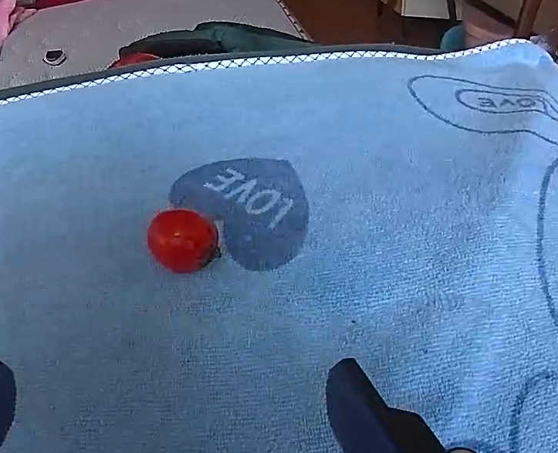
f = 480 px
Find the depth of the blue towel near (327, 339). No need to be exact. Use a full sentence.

The camera is separated from the blue towel near (327, 339) by 0.17 m.

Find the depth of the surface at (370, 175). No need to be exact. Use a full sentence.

The camera is separated from the surface at (370, 175) by 0.23 m.

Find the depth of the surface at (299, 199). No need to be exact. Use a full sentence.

The camera is separated from the surface at (299, 199) by 0.22 m.

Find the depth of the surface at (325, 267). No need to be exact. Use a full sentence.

The camera is separated from the surface at (325, 267) by 0.19 m.

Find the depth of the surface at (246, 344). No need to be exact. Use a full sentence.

The camera is separated from the surface at (246, 344) by 0.16 m.

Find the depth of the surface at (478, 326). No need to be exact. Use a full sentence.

The camera is separated from the surface at (478, 326) by 0.17 m.

